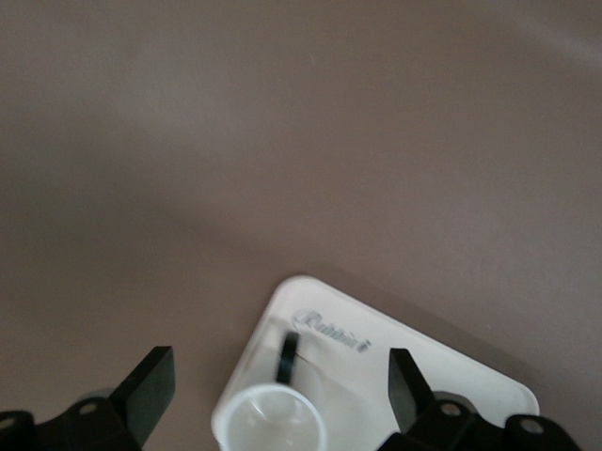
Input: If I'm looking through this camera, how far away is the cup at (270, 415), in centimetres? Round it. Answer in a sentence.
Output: The photo places the cup at (270, 415) at a depth of 41 centimeters.
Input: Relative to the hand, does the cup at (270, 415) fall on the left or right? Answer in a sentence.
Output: The cup at (270, 415) is positioned to the gripper's left.
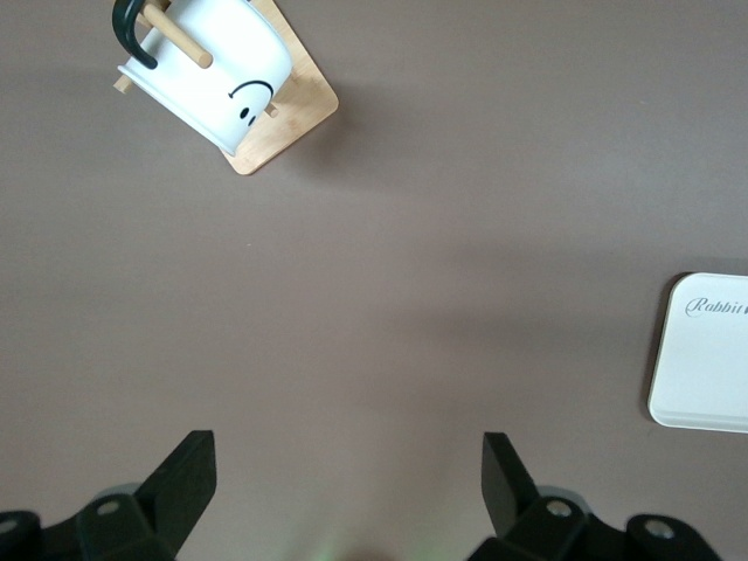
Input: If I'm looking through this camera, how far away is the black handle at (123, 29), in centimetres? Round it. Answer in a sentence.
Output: The photo places the black handle at (123, 29) at a depth of 27 centimeters.
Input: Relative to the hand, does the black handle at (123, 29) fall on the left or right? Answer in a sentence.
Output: The black handle at (123, 29) is positioned to the gripper's left.
